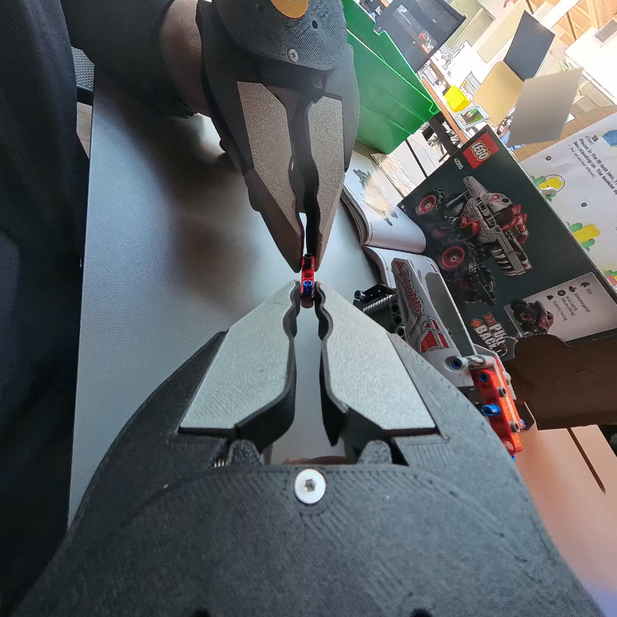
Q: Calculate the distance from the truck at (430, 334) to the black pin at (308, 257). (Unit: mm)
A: 84 mm
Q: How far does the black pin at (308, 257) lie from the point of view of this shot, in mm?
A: 157 mm
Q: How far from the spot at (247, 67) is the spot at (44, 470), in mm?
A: 201 mm
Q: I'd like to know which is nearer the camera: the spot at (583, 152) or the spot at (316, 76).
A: the spot at (316, 76)
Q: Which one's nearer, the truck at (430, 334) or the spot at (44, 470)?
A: the spot at (44, 470)
